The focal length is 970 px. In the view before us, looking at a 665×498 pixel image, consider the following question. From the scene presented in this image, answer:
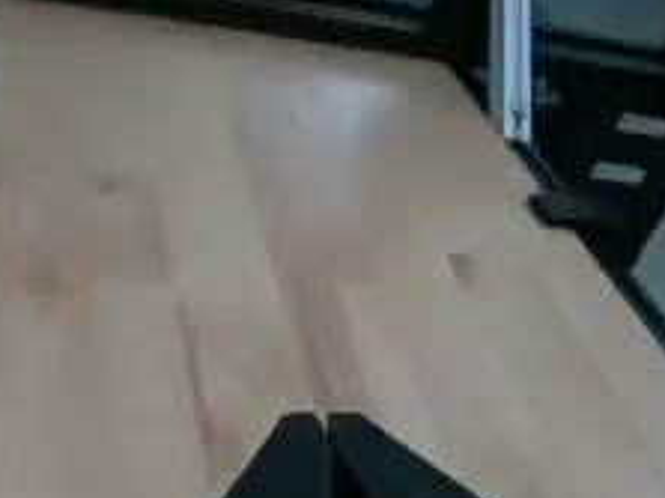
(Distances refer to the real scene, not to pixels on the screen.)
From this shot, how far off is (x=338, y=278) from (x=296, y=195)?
6.9 cm

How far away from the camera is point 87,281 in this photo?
1.272ft

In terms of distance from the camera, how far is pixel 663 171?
808 mm

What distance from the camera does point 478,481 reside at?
1.177 ft

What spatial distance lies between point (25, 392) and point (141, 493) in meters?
0.058

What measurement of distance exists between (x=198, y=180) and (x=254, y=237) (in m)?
0.050

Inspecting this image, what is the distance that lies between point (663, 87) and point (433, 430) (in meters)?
0.488

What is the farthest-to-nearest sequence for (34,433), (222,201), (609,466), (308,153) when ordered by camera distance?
1. (308,153)
2. (222,201)
3. (609,466)
4. (34,433)

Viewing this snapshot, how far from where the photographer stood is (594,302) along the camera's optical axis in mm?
490

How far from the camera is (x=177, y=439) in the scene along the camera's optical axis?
330mm

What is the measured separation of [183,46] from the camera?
609 millimetres

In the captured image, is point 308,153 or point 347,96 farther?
point 347,96

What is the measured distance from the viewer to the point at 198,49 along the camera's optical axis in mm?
611

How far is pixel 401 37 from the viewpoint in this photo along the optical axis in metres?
0.693

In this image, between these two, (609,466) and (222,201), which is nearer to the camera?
(609,466)

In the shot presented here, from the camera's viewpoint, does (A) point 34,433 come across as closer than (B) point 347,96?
Yes

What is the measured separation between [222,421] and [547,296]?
0.659 feet

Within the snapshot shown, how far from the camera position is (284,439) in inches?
3.86

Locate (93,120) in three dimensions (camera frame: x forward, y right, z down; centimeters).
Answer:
(49.7, -12.6, -6.7)

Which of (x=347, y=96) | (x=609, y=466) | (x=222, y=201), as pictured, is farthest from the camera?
(x=347, y=96)

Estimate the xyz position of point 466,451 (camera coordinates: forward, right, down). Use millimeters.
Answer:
(371, 49, 77)

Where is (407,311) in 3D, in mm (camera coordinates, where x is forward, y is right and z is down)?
(436, 32, 28)

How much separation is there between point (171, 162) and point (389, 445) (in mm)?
403
